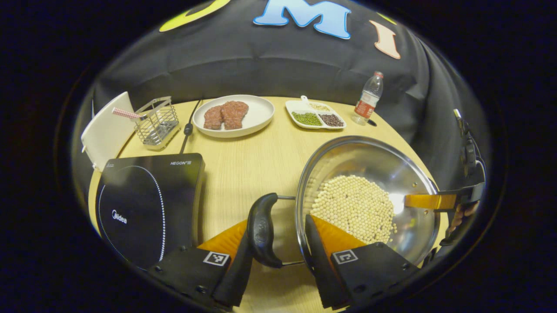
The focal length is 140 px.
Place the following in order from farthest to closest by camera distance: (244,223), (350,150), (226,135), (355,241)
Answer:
(226,135) → (350,150) → (244,223) → (355,241)

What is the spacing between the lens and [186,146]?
0.828 ft

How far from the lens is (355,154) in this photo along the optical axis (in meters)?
0.206

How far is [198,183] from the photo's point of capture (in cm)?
14.7

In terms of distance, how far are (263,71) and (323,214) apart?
494mm

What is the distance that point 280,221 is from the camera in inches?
6.88

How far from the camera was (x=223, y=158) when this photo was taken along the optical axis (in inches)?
9.59

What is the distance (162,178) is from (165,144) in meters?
0.159

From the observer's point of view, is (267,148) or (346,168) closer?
(346,168)

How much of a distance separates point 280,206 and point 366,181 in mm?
169

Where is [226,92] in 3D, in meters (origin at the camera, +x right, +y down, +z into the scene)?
(-0.189, -0.278, 0.429)

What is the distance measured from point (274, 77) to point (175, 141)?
0.393 metres

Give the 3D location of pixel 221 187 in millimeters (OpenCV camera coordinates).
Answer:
(-88, 49, 202)

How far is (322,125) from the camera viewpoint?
333mm

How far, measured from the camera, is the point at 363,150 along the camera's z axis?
0.665 ft

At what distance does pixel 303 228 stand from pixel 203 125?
12.48 inches

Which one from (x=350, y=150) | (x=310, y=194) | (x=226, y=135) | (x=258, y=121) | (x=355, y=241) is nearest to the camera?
(x=355, y=241)

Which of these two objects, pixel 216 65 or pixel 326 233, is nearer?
pixel 326 233

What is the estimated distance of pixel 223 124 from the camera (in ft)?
1.007

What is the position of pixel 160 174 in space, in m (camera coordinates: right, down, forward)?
(-0.159, 0.023, 0.138)

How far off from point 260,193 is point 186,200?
110 mm

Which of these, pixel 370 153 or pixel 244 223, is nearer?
pixel 244 223

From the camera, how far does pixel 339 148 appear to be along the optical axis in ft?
0.622
